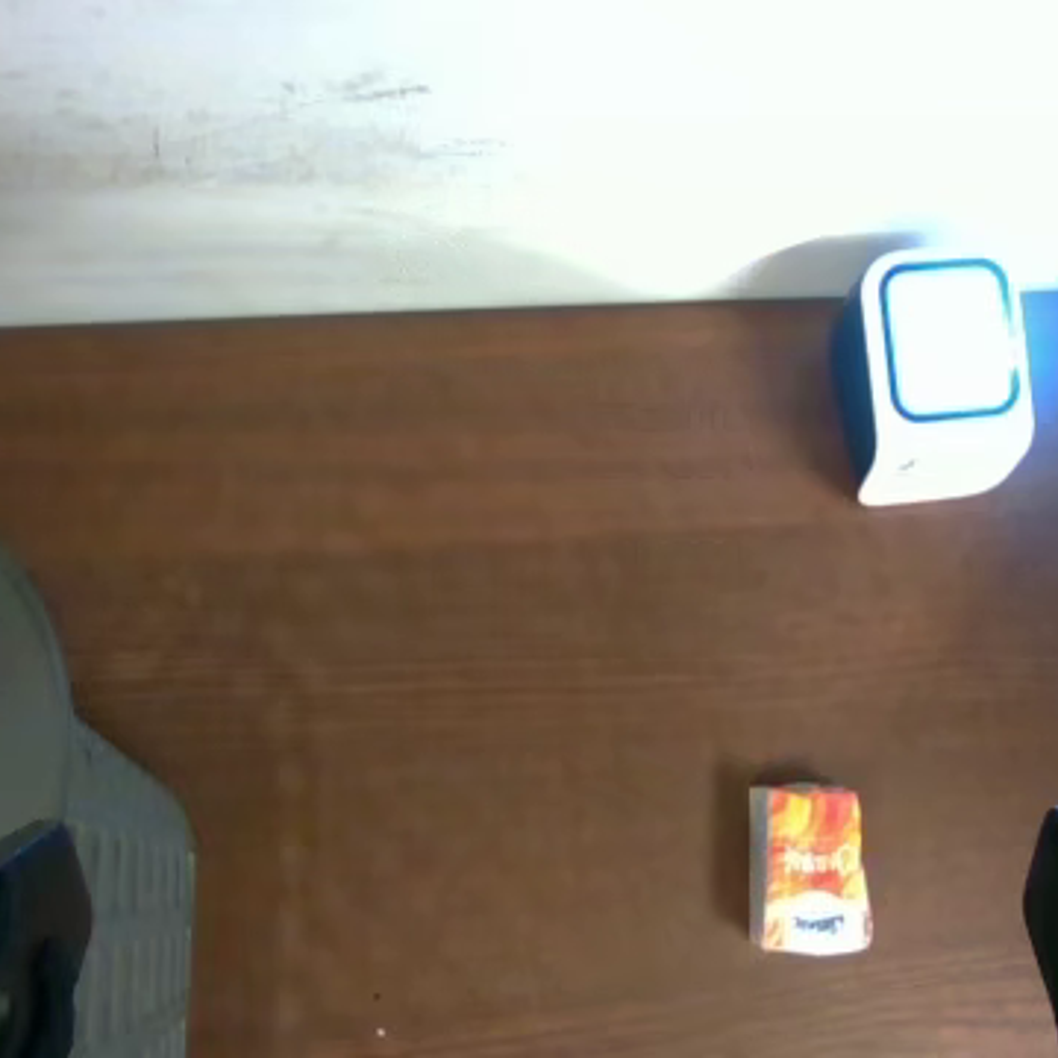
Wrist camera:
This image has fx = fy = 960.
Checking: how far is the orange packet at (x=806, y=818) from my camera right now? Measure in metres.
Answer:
0.471 metres
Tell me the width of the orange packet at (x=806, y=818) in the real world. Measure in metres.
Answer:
0.053 metres
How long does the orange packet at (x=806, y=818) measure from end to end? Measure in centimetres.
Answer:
7.8 centimetres
